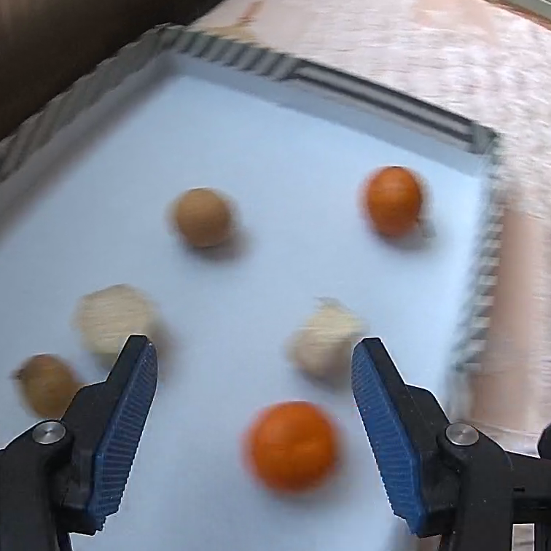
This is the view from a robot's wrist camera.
I need to know whether the round brown fruit at (202, 218) is narrow enough for fingers that open to 60 mm. Is it?
(a) No
(b) Yes
=> b
Compared with the orange at (293, 445), which side is the round brown fruit at (202, 218) on in the image, left or right?
(a) left
(b) right
=> a
Versus the orange at (293, 445), is the round brown fruit at (202, 218) closer or farther in camera depth?
(a) closer
(b) farther
=> b
in the photo, does the orange at (293, 445) have to go down or up to get to the round brown fruit at (202, 218)?
(a) up
(b) down
=> a
